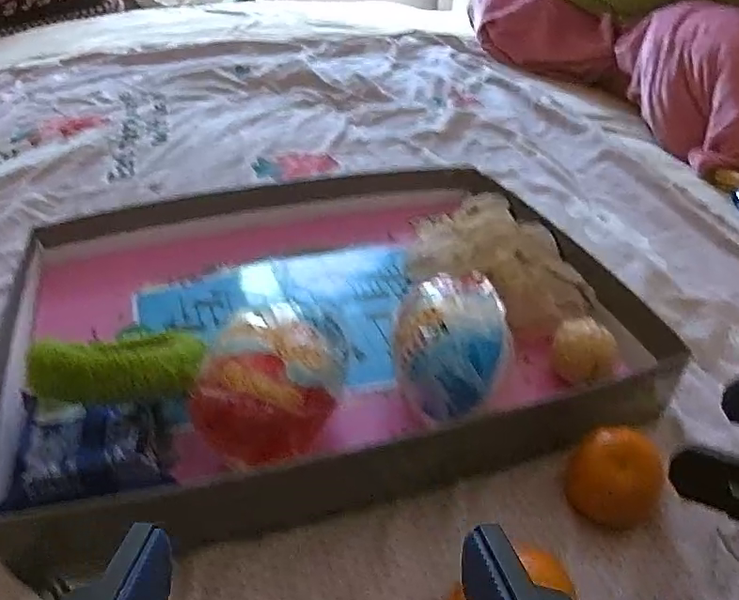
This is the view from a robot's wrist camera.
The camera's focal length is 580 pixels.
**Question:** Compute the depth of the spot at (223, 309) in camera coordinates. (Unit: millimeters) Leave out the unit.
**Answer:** 299

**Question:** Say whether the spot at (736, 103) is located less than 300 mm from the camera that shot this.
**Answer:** No.

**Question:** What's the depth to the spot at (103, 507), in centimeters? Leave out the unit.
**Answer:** 15.9

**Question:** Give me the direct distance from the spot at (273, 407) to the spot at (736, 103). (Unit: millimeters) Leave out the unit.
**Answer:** 667

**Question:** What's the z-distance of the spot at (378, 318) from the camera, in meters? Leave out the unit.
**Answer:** 0.299

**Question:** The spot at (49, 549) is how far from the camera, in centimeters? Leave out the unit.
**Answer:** 16.0

